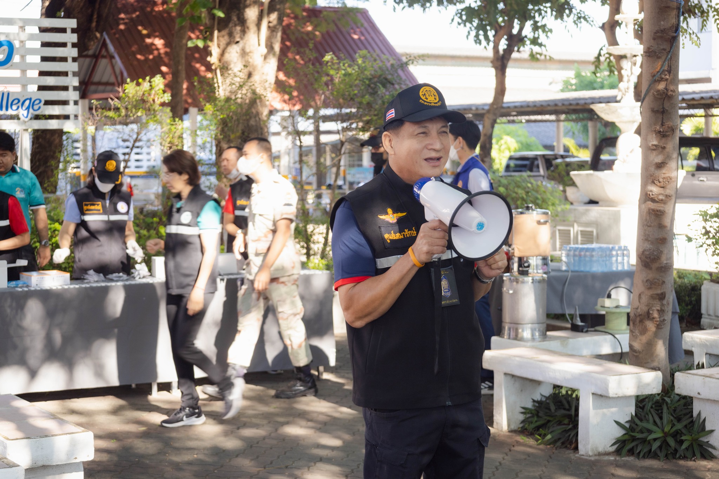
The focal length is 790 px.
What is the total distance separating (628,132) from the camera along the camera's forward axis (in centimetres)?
1075

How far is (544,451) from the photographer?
5027 mm

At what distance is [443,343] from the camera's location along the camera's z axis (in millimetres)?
2475

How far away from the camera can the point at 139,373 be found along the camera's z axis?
6270mm

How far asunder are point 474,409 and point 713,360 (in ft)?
13.2

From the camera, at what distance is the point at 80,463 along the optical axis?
3467 millimetres

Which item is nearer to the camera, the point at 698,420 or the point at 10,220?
the point at 698,420

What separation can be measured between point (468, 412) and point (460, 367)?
0.15m

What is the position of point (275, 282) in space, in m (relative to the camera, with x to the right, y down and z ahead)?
(-0.65, 0.33, 6.11)

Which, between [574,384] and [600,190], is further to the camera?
[600,190]

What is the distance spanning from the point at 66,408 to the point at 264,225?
2.07 metres

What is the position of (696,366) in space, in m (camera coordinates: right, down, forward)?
(2.50, 0.95, 5.86)

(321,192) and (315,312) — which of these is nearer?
(315,312)

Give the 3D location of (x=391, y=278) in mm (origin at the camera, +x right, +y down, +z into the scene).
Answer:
(95, 113, 2305)

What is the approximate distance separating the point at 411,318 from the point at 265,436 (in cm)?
322

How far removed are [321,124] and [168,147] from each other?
7.41ft

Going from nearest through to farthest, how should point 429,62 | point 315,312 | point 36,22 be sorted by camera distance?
point 315,312, point 36,22, point 429,62

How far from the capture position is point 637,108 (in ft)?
34.9

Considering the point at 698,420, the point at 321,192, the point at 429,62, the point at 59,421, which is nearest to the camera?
the point at 59,421

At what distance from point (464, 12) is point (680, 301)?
1082 centimetres

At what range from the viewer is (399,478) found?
2436 millimetres

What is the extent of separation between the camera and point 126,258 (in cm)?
673

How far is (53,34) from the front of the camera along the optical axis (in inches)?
383
